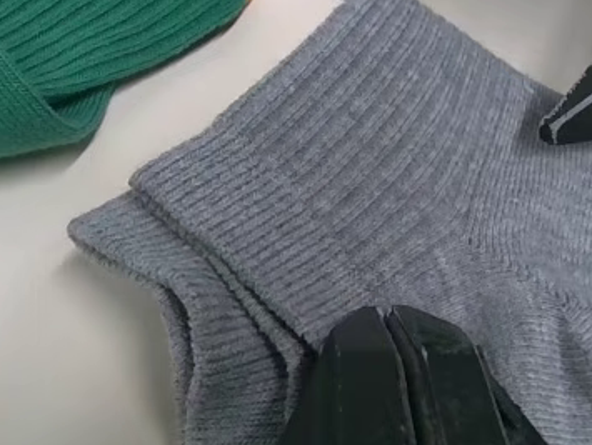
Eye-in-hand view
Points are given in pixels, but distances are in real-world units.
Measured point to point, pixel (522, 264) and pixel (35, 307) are 0.083 m apart.
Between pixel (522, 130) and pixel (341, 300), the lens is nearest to pixel (341, 300).
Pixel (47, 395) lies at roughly 0.108 m from the camera.
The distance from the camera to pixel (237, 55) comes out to 0.148 m.
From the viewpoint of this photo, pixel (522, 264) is 0.108 m away.
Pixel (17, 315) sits 0.113 m from the camera.
